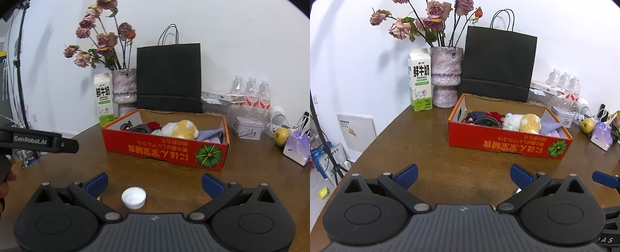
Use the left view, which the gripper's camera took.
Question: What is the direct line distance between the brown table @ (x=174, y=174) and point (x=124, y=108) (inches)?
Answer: 15.8 inches

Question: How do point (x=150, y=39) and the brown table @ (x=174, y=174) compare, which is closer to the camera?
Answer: The brown table @ (x=174, y=174)

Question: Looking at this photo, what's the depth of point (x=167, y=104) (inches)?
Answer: 20.6 inches

